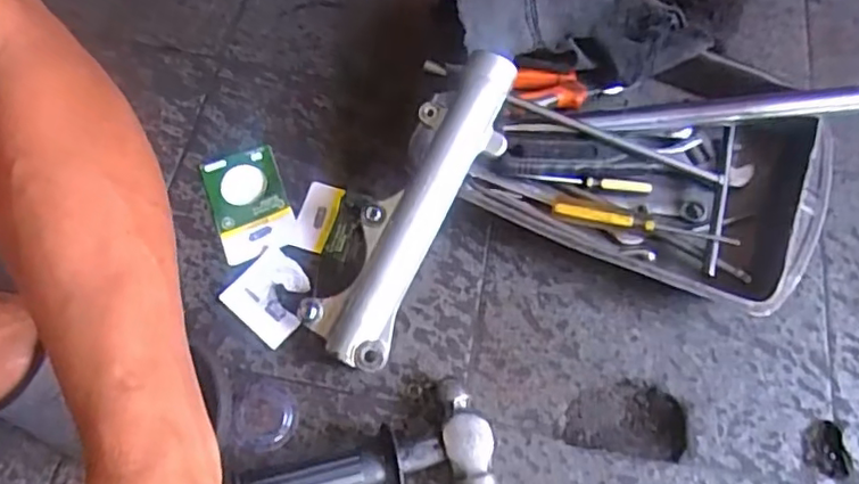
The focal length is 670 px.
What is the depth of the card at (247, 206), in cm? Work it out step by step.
Edges: (228, 155), (260, 254)
Real span ≈ 9.5 cm
Apparent span = √((260 - 228)² + (254 - 155)²) = 104 px
Depth = focal length · real span / apparent span = 670 · 9.5 / 104 = 61.2 cm
